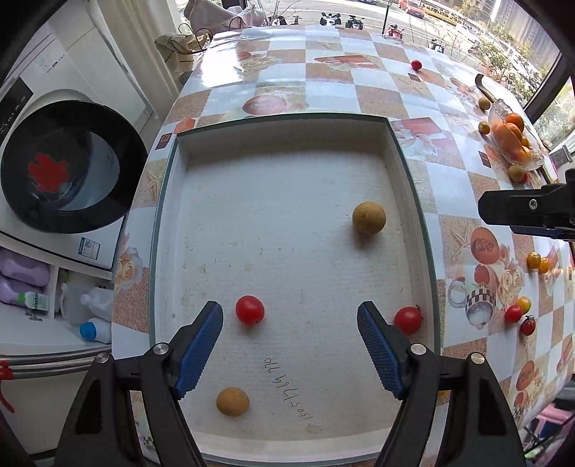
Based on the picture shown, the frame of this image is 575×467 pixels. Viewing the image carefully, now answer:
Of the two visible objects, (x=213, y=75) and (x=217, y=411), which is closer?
(x=217, y=411)

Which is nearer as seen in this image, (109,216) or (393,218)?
(393,218)

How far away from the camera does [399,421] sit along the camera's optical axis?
4.1 centimetres

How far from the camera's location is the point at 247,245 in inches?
7.09

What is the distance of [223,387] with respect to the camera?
14.9 cm

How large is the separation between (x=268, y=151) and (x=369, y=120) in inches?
4.14

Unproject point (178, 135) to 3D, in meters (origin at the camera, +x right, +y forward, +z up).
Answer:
(-0.110, 0.180, 0.109)

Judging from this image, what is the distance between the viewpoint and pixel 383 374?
71mm

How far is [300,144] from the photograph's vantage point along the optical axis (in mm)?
206

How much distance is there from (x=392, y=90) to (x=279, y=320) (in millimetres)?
326

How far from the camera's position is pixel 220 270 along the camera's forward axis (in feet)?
0.58

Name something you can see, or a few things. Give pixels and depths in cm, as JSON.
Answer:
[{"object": "red tomato", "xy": [250, 310], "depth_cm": 14.9}, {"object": "shallow white tray", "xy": [280, 119], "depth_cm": 18.2}, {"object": "tan round fruit", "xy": [369, 218], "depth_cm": 15.8}]

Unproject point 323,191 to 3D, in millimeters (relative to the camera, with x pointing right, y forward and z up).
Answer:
(30, 190, 48)

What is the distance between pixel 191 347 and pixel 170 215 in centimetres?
14.3

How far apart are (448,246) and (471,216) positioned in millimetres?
56

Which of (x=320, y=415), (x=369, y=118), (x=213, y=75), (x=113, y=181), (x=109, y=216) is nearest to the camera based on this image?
(x=320, y=415)

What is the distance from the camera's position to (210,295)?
0.17 metres

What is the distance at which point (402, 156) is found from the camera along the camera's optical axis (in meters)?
0.16
